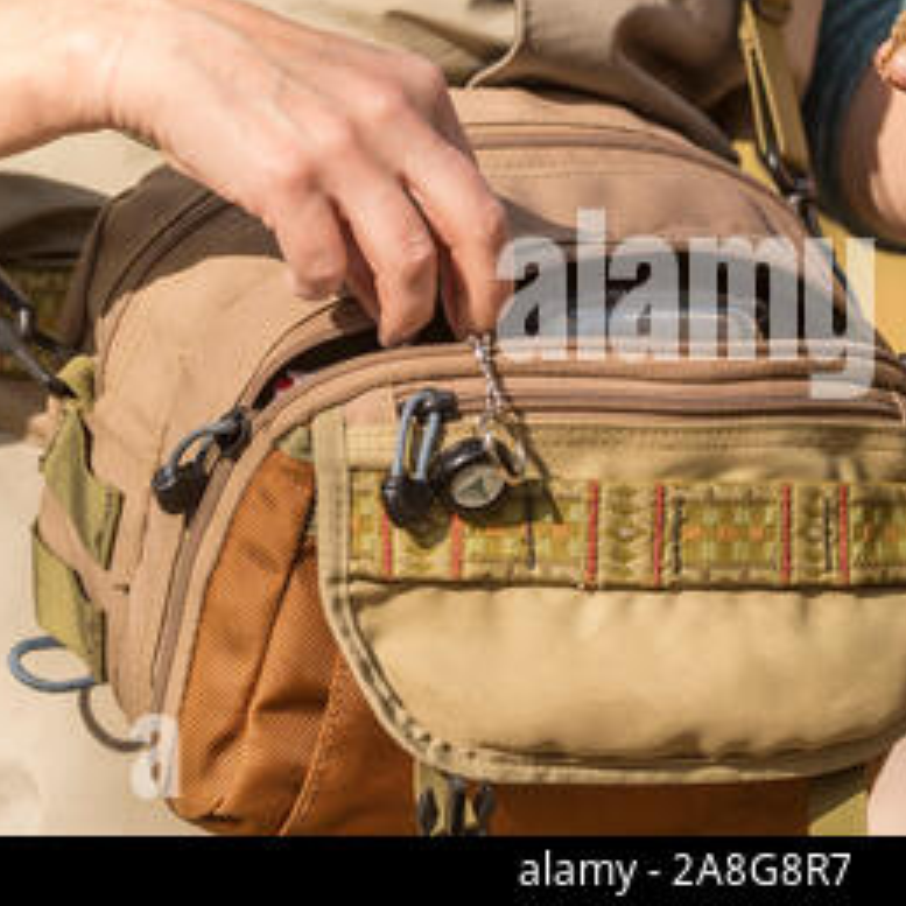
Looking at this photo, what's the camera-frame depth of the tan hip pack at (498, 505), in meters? 0.925
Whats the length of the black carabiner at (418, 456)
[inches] 1.5
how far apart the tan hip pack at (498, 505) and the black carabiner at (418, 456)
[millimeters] 30
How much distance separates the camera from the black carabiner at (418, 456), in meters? 0.911
